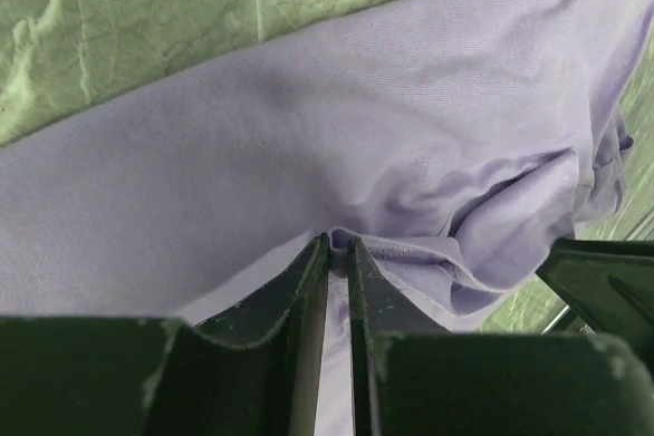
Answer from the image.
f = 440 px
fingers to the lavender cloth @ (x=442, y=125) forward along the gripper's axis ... 2.4in
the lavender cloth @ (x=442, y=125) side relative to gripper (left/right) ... right
